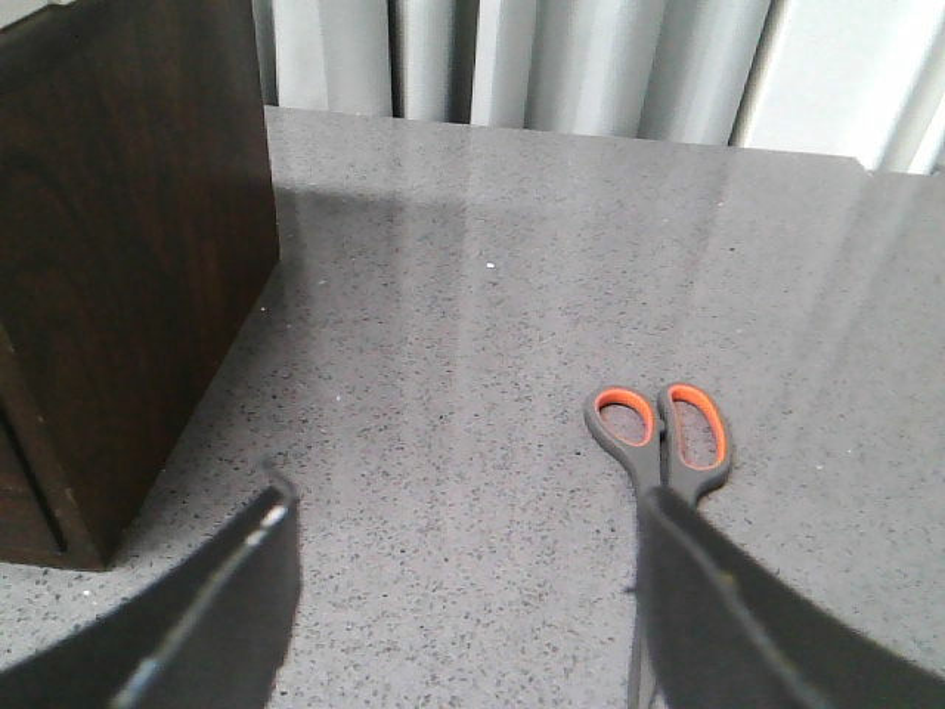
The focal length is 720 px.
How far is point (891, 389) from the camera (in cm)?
43.8
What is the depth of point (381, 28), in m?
0.654
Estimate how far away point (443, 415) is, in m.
0.396
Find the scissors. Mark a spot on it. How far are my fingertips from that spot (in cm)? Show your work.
Where the fingertips would meet: at (482, 535), depth ≈ 11.7 cm
Scissors: at (654, 458), depth ≈ 36.8 cm
Forward = object depth − fingertip depth = 36.8 − 11.7 = 25.1 cm
Right of the fingertips ≈ 8.9 cm
Down from the fingertips ≈ 2.9 cm
Straight-line distance = √(forward² + right² + down²) = √(25.1² + 8.9² + 2.9²) = 26.8 cm
